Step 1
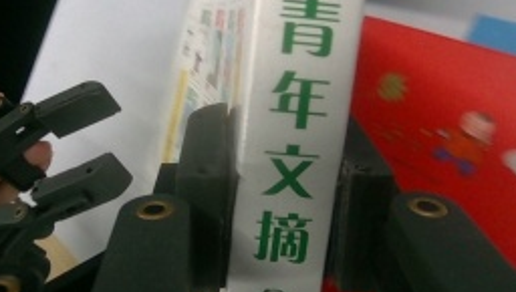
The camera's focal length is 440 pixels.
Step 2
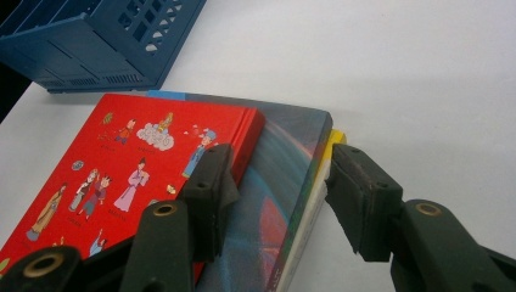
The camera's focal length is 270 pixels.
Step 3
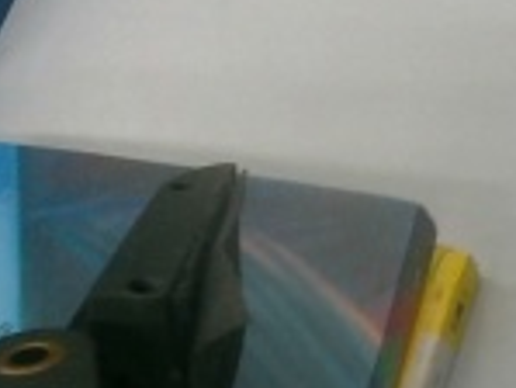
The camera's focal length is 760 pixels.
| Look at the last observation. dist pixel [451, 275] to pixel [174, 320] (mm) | 105 |
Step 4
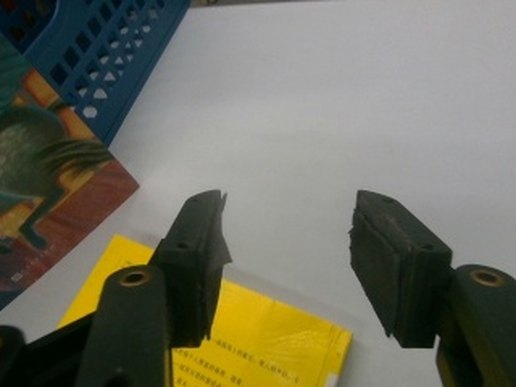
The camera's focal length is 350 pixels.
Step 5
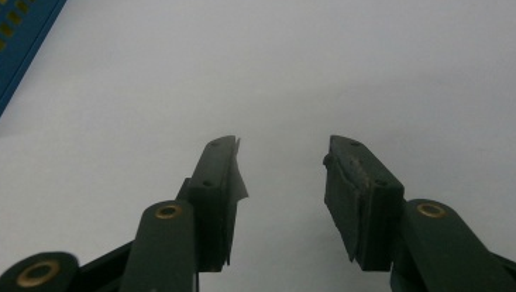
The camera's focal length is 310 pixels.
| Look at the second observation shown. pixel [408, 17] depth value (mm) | 202 |
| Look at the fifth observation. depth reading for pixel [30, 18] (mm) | 302 |
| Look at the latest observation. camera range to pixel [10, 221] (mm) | 193 |
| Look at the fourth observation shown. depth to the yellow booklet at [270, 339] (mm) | 167 |
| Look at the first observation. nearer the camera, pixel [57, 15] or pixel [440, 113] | pixel [440, 113] |
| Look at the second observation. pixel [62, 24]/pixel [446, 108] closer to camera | pixel [446, 108] |
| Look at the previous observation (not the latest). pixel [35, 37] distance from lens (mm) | 303 |
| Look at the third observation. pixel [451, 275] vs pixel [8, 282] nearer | pixel [451, 275] |
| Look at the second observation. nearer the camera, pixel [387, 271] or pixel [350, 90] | pixel [387, 271] |
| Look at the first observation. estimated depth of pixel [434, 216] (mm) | 73 |
